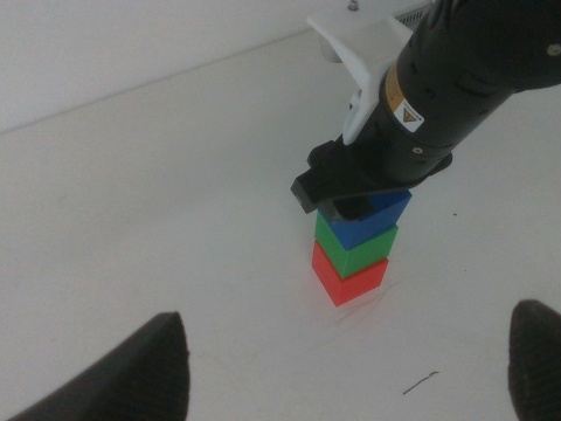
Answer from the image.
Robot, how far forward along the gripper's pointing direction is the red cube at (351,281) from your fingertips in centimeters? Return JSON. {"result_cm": 31.9}
